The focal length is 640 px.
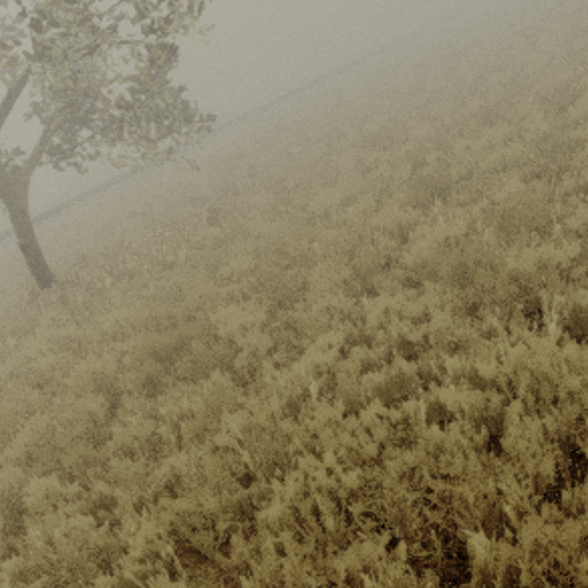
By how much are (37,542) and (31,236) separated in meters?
10.2

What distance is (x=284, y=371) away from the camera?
634cm

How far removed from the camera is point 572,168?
9.51 m

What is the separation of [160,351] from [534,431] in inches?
195

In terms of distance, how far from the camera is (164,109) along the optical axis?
51.7ft

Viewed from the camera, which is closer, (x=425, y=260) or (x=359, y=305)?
(x=359, y=305)

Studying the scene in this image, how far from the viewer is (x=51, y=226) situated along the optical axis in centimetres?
2811

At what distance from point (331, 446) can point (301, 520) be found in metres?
0.58

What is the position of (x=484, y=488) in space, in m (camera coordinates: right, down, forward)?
(1.10, 1.15, 3.78)

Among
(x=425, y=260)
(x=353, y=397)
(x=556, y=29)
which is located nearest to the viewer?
(x=353, y=397)

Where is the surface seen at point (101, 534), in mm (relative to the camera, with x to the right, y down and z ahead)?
(-1464, 1827, 4553)

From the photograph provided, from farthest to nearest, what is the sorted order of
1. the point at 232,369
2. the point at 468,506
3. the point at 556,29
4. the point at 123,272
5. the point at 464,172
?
the point at 556,29 → the point at 123,272 → the point at 464,172 → the point at 232,369 → the point at 468,506

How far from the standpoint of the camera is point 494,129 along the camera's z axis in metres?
12.0

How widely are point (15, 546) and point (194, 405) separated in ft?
6.94

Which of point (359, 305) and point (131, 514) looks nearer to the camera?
point (131, 514)

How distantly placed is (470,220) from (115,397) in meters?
4.84

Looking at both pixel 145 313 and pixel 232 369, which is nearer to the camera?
pixel 232 369

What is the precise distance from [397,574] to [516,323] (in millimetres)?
3175

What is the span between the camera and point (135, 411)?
22.7ft

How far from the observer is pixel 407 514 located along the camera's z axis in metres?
4.03

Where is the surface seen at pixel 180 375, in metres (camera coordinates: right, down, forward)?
(-1.39, 1.01, 7.59)

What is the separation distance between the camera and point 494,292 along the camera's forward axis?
6384 mm
